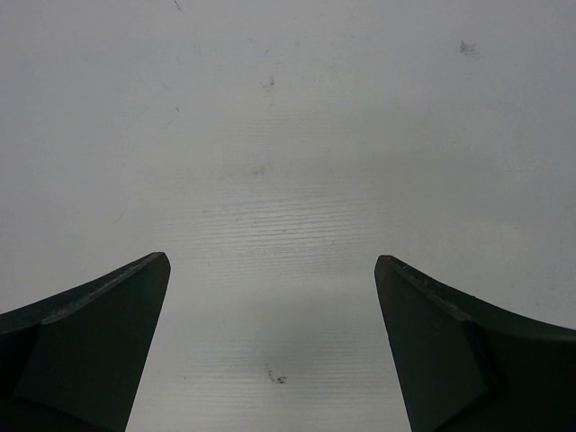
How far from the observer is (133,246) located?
0.324m

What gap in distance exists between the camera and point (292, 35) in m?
0.347

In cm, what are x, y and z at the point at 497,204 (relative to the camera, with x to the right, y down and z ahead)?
(19.2, -1.5, 31.5)

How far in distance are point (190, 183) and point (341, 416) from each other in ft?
0.805

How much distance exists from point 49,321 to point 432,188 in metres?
0.310

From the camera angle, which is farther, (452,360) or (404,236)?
(404,236)

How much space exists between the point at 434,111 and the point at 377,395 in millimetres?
262

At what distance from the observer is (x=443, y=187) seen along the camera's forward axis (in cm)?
31.9

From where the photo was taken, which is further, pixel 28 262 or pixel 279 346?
pixel 28 262

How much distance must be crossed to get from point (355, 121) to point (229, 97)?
124 millimetres

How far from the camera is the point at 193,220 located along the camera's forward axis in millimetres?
325

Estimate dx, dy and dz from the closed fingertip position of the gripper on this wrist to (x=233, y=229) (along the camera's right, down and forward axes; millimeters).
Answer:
(-41, -9, 173)

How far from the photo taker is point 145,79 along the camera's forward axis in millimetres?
347

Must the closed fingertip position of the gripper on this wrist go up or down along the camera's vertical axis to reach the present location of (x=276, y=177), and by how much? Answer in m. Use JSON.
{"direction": "up", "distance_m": 0.057}

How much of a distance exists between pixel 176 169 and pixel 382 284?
24.9 cm

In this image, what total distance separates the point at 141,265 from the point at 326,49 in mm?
299

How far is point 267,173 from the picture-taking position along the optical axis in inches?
12.92

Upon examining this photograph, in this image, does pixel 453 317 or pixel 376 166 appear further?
pixel 376 166

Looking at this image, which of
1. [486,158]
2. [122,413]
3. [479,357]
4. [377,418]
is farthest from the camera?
[486,158]

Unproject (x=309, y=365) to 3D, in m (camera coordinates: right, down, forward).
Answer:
(0.021, 0.125, 0.303)

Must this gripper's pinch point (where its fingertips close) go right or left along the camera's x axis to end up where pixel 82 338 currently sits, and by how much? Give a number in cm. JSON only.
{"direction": "left", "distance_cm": 4.6}

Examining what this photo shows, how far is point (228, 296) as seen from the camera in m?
0.314

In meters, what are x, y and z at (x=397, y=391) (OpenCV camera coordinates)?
(0.096, 0.144, 0.296)

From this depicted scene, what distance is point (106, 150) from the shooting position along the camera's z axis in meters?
0.339

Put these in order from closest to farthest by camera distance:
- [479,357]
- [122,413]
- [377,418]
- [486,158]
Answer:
[479,357] < [122,413] < [377,418] < [486,158]

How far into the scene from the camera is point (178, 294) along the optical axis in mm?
316

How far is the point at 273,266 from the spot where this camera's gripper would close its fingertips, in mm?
168
